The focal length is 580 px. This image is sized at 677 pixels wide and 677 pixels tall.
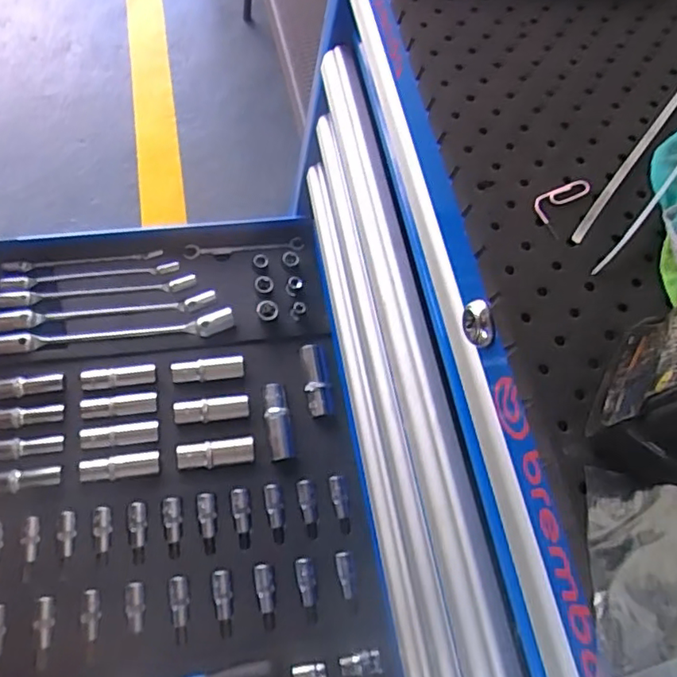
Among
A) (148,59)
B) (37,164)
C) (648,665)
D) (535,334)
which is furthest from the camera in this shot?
(148,59)

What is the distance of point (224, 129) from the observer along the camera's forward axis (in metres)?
1.518

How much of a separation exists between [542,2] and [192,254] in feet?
1.532

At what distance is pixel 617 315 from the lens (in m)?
0.260

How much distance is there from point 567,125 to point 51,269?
56.9cm

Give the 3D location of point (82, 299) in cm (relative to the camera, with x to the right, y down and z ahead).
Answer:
(-29.5, -4.5, 63.4)

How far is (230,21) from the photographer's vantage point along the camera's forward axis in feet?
5.372

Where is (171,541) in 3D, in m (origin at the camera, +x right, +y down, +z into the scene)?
(-0.161, 0.191, 0.563)

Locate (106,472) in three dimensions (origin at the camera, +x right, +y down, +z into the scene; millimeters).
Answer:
(-233, 132, 572)

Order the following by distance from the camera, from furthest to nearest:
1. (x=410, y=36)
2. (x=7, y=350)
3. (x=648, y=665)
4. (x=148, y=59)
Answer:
(x=148, y=59) → (x=7, y=350) → (x=410, y=36) → (x=648, y=665)

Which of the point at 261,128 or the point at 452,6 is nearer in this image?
the point at 452,6

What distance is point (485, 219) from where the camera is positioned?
0.882 ft

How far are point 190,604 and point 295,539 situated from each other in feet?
0.367

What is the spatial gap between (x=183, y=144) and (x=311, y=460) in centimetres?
112.2

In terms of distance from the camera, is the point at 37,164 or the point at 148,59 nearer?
the point at 37,164

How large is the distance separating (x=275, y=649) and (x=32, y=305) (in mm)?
428

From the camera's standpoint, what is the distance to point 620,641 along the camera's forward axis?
0.210 metres

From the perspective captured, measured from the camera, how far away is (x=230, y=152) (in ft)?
4.855

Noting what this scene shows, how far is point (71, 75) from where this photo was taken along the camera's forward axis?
1515 millimetres

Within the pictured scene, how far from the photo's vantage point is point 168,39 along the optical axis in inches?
64.75

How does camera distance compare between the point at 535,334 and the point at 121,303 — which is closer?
the point at 535,334

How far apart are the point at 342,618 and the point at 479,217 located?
0.437 metres

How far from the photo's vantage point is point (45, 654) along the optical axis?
0.509 meters
